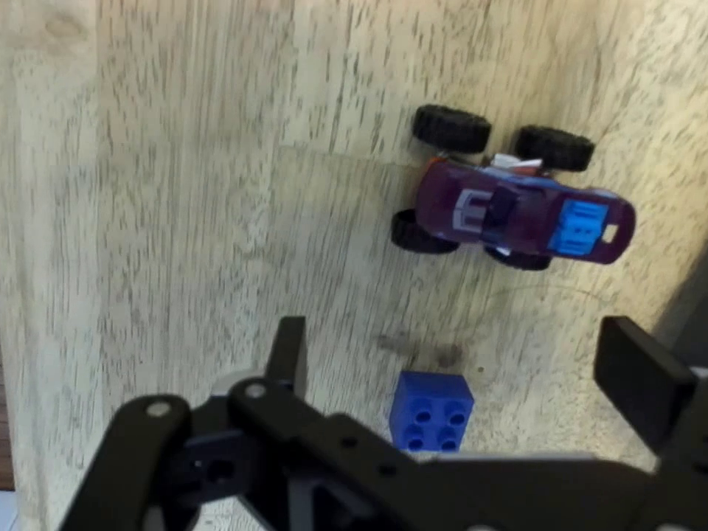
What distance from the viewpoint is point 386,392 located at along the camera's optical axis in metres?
0.264

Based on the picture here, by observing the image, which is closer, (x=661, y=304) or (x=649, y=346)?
(x=649, y=346)

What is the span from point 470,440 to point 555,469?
201 millimetres

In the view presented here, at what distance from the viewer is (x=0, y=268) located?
0.218m

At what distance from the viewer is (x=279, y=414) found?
105 millimetres

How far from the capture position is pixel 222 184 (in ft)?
0.688

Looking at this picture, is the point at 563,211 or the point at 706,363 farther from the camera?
the point at 706,363

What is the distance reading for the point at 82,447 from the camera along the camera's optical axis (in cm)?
25.7

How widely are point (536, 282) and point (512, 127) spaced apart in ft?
0.241

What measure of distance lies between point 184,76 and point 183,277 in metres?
0.080

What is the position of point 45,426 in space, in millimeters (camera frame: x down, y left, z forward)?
(74, 142, 249)

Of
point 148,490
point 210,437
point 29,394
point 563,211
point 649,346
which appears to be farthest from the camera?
point 29,394

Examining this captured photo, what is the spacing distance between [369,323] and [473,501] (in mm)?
170

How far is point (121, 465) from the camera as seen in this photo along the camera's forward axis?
91 millimetres

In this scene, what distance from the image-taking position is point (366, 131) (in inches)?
8.16

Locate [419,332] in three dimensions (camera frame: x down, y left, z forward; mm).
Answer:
(31, -30, 250)

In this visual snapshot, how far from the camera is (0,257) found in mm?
216

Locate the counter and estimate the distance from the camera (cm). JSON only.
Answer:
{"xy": [194, 222], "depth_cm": 21.5}
